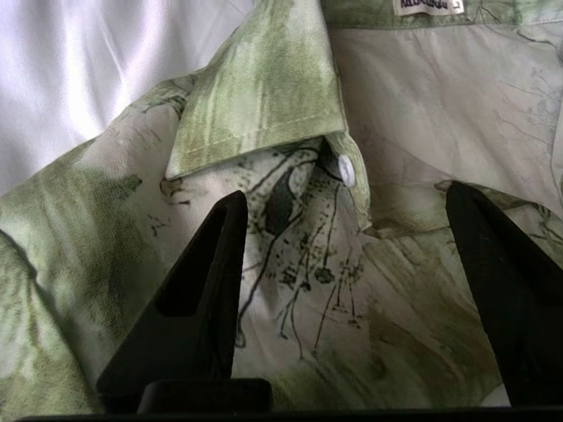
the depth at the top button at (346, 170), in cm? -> 13.6 centimeters
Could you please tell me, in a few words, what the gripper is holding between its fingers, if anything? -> Nothing, its fingers are open
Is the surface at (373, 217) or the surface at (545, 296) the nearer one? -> The surface at (545, 296)
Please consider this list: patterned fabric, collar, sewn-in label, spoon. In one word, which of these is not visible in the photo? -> Spoon
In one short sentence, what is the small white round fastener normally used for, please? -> It is normally used to fasten two edges of a garment together.
